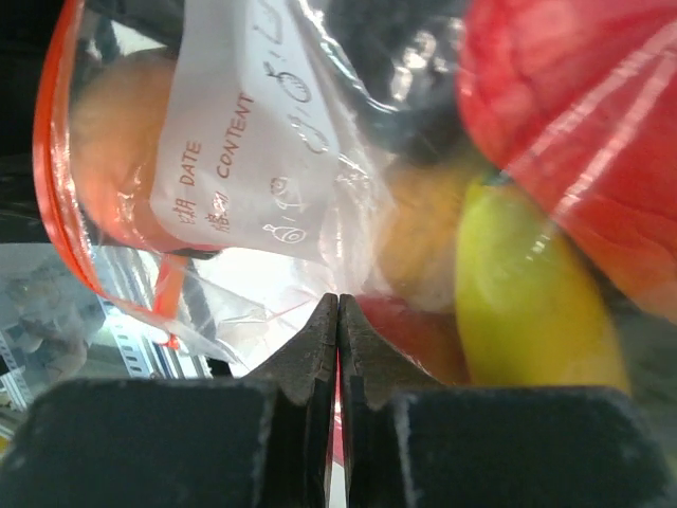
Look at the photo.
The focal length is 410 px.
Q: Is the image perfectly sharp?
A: No, it's somewhat blurry.
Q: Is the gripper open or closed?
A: The gripper looks closed, with its finger tips together.
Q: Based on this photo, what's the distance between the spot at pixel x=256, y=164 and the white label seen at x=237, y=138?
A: approx. 1.0 cm
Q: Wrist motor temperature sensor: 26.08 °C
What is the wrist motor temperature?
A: 26.08 °C
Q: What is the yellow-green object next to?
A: It is next to a large red object.
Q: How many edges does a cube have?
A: 12 edges
